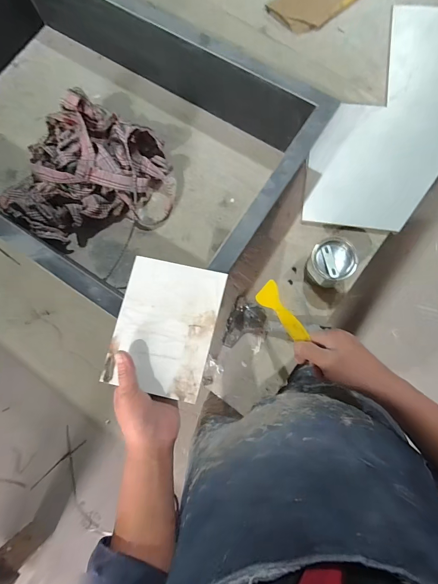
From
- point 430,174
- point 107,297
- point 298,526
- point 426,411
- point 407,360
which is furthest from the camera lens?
point 407,360

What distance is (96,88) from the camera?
2.447ft

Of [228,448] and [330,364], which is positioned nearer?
[228,448]

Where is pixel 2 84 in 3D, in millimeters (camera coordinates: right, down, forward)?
(-512, -495, 749)

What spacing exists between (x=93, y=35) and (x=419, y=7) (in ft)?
2.592

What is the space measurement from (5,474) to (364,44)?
2.092 meters

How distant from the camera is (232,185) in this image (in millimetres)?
680

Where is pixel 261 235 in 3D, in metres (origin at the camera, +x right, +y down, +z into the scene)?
(0.091, -0.120, 0.657)

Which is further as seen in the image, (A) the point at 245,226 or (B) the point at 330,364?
(A) the point at 245,226

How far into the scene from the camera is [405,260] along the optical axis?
144.5cm

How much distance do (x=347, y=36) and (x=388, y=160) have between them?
0.341m

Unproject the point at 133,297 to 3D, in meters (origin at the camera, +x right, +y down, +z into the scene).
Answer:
(-0.124, 0.008, 0.464)

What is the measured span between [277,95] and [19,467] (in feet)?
5.711

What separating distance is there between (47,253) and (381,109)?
72.9cm

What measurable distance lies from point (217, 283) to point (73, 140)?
1.562 feet

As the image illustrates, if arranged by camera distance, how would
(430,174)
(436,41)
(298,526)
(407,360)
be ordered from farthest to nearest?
1. (407,360)
2. (436,41)
3. (430,174)
4. (298,526)

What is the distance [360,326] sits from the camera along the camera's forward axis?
4.810 feet

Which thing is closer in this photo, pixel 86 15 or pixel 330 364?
pixel 330 364

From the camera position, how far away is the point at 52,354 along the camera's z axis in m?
1.451

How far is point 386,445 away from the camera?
12.70 inches

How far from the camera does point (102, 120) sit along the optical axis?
2.174 feet

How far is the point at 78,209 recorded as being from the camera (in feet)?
2.056

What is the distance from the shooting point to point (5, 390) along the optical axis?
155.4 cm
